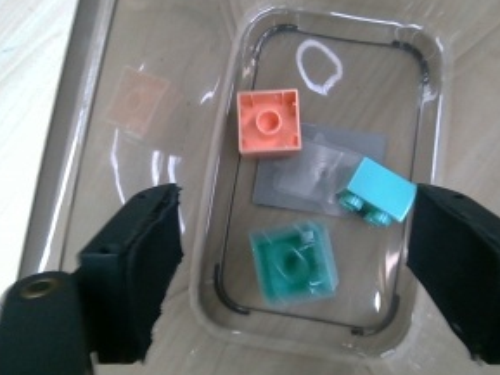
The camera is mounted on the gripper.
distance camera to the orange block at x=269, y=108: 20 cm
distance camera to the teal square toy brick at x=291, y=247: 19 cm
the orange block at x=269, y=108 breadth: 3 cm
